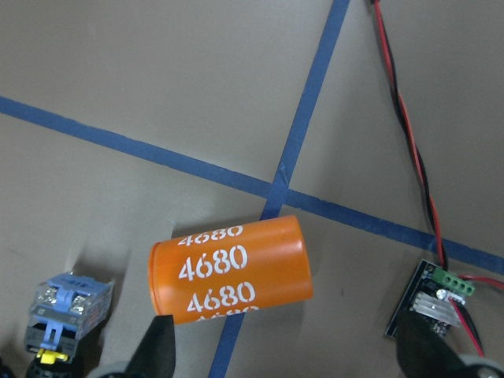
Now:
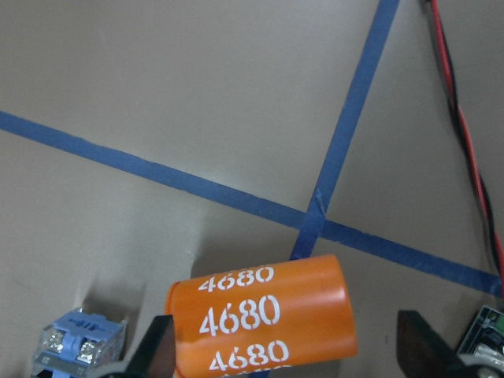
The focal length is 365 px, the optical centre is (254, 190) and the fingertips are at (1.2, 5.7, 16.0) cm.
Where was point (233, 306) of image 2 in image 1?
[207, 255]
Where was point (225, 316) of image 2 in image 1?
[201, 264]
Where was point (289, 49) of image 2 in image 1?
[256, 42]
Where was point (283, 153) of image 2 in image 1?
[252, 132]
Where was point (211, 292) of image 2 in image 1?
[189, 246]
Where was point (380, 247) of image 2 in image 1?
[335, 212]
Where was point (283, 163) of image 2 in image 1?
[252, 140]
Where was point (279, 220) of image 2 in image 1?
[249, 190]
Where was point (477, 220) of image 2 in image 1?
[416, 189]
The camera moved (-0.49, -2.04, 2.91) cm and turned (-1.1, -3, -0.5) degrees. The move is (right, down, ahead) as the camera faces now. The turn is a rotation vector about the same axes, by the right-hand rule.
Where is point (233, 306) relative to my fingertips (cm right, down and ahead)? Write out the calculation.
In image 1: (207, 255)
Lens distortion: small
Without the rotation = (207, 255) rotated by (1.1, 3, 0.5) degrees = (226, 247)
Parallax in y = 247 − 306 = -59 px
Pixels from centre = 247 − 190 = 57 px
Depth = (focal length × move down − pixels from centre × move ahead) / parallax = (365 × (-2.04) − 57 × 2.91) / (-59) = (-744.6 − 165.87) / (-59) = -910.47 / (-59) = 15.4 cm
Right of the camera = (x − centre x) × depth / focal length = (233 − 254) × 15.4 / 365 = -0.9 cm
Down from the camera = (y − centre y) × depth / focal length = (306 − 190) × 15.4 / 365 = 4.9 cm
From the fingertips = (right, down, depth) − fingertips = (-0.9, 4.9, 15.4) − (1.2, 5.7, 16.0) = (-2.1, -0.8, -0.6) cm
Is that point where the fingertips would close? maybe
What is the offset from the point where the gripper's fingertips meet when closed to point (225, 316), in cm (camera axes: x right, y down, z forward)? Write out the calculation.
In image 1: (201, 264)
Lens distortion: small
Without the rotation = (201, 264) rotated by (1.1, 3, 0.5) degrees = (220, 256)
Parallax in y = 256 − 316 = -60 px
Pixels from centre = 256 − 190 = 66 px
Depth = (focal length × move down − pixels from centre × move ahead) / parallax = (365 × (-2.04) − 66 × 2.91) / (-60) = (-744.6 − 192.06) / (-60) = -936.66 / (-60) = 15.6 cm
Right of the camera = (x − centre x) × depth / focal length = (225 − 254) × 15.6 / 365 = -1.2 cm
Down from the camera = (y − centre y) × depth / focal length = (316 − 190) × 15.6 / 365 = 5.4 cm
From the fingertips = (right, down, depth) − fingertips = (-1.2, 5.4, 15.6) − (1.2, 5.7, 16.0) = (-2.4, -0.3, -0.4) cm
Is that point where the fingertips would close? maybe
